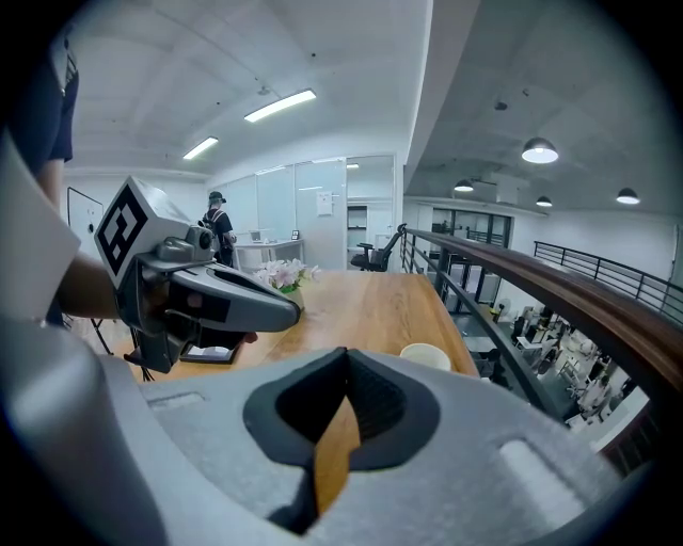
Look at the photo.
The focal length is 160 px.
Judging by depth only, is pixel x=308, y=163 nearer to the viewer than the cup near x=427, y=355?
no

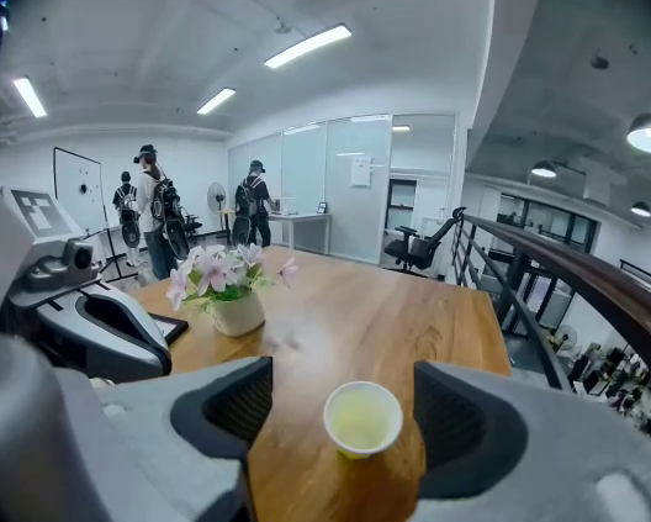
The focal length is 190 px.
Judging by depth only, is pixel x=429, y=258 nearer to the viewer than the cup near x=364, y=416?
no

